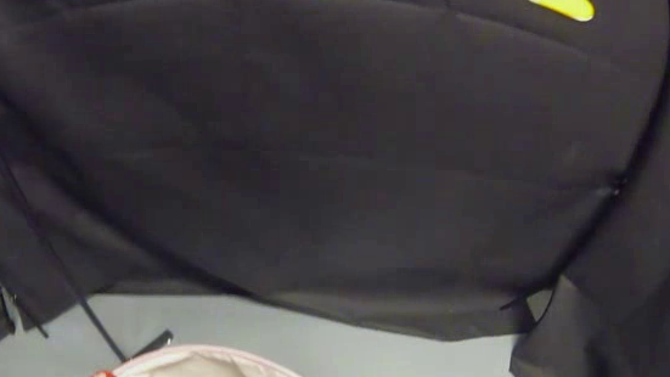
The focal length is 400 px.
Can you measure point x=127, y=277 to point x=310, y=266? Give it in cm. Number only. 56.7
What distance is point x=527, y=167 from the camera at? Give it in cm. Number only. 80.1
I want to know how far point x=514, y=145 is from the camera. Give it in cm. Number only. 76.2
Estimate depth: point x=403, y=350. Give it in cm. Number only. 112.0
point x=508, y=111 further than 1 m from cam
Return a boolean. False
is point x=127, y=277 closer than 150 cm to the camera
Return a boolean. True
